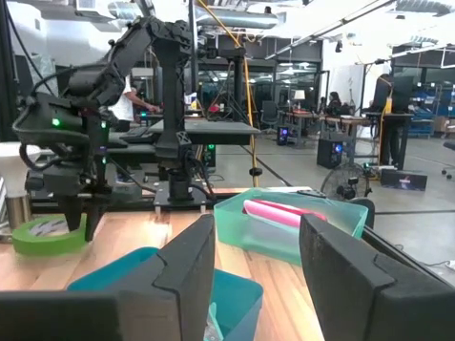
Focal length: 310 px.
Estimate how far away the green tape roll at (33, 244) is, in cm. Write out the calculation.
Actual span ≈ 11.4 cm
Opposite edges: (12, 235), (84, 235)
Span in the image = 84 − 12 = 72 px
Depth = focal length × actual span ÷ span in the image = 310 × 11.4 ÷ 72 = 49.1 cm
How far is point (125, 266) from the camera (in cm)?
39.0
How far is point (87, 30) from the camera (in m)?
5.033
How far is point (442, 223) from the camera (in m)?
2.833
